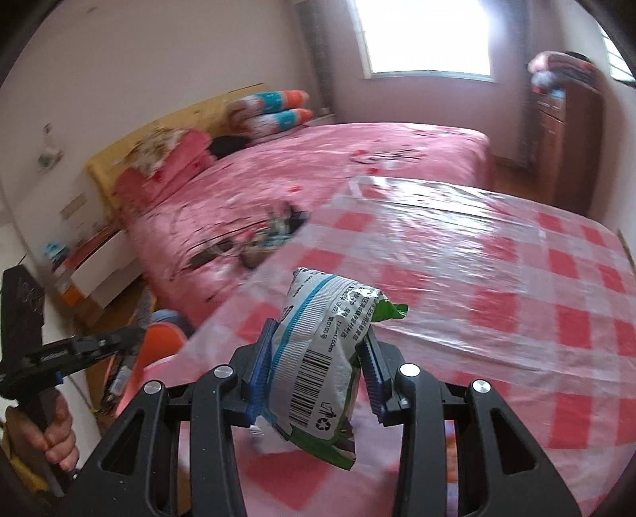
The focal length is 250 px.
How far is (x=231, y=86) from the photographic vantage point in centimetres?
185.9

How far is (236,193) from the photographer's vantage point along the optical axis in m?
0.952

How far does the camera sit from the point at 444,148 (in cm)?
88.1

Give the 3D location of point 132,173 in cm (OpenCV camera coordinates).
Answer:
(-123.0, -59.0, 118.6)

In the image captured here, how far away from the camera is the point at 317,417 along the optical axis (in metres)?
0.077

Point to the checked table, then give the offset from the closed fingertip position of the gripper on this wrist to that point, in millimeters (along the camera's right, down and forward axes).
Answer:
(517, 318), offset (203, 20, 58)

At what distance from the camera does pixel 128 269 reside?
1.354 m

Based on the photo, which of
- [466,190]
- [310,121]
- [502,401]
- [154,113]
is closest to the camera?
[502,401]

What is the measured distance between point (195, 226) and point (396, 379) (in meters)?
0.870

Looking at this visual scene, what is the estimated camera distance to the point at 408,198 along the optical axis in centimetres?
41.1

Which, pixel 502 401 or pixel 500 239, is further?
pixel 500 239

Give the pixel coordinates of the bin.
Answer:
(159, 342)

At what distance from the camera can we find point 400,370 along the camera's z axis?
74 millimetres

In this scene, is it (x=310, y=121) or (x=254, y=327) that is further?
(x=310, y=121)

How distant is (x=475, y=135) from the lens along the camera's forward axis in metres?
1.089

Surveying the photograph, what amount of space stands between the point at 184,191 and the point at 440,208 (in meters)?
1.424

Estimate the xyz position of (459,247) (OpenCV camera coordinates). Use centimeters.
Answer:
(18.6, -2.2, 28.9)

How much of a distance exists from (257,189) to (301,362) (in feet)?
3.064

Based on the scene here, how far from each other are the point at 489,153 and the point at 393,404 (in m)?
1.683
